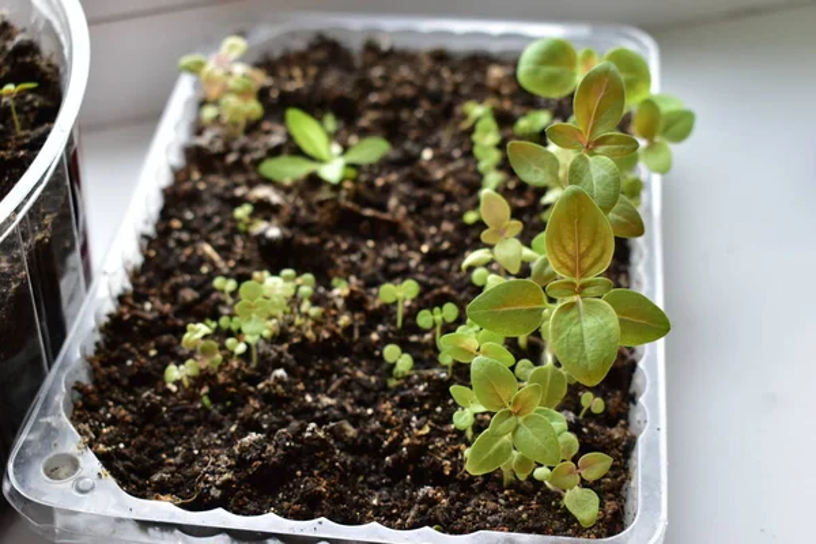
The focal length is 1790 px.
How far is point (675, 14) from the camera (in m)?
0.49
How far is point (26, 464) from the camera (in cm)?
36.0
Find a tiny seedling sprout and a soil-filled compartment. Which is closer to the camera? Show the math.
Tiny seedling sprout: pixel (321, 151), depth ≈ 43.0 cm
Soil-filled compartment: pixel (333, 369), depth ≈ 38.8 cm
Depths: 38.8 < 43.0
Closer: soil-filled compartment
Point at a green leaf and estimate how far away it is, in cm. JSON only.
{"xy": [578, 235], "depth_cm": 33.6}
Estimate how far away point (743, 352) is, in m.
0.41
